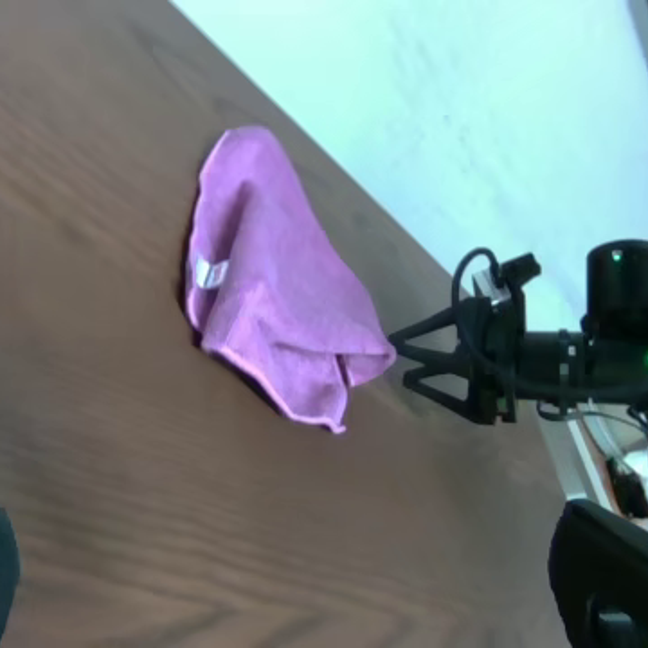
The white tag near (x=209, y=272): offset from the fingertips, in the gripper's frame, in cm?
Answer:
4.3 centimetres to the left, 6.9 centimetres down, 29.8 centimetres forward
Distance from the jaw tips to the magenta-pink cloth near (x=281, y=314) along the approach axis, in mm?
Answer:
281 millimetres
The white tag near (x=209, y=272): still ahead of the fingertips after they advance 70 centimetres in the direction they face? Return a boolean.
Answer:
false
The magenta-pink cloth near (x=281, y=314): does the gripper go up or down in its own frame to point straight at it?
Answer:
down
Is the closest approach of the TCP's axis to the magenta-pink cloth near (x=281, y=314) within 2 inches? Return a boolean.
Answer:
false
